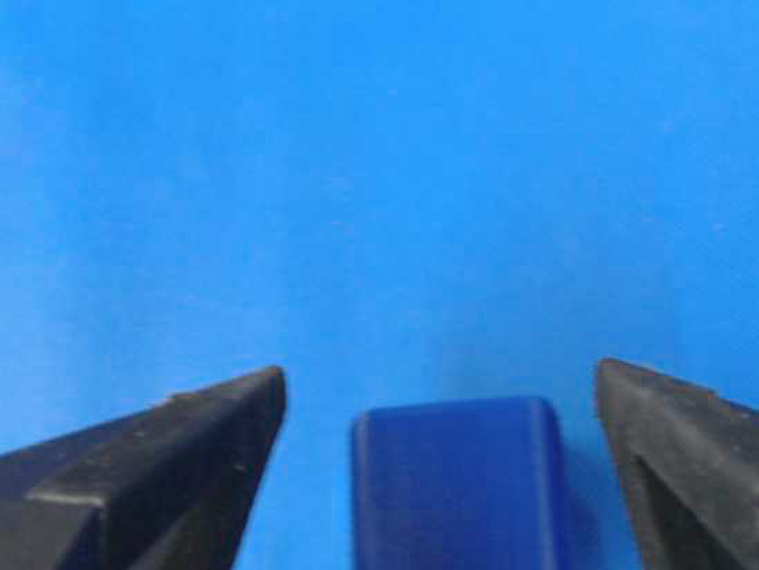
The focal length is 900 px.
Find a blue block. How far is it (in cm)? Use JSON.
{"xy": [459, 513], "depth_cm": 15.0}
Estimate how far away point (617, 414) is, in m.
0.144
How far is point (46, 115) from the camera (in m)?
0.253
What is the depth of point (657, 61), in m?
0.228
